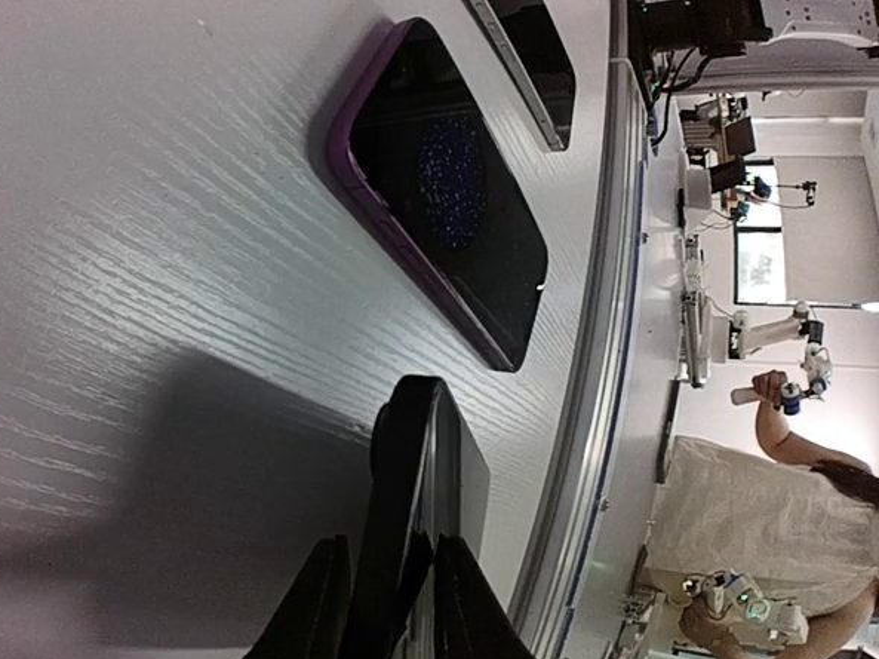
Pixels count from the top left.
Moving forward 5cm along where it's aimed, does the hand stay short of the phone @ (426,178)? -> Yes
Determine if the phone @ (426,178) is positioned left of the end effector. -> No
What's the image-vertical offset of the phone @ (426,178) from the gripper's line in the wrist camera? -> Up: 5.5cm
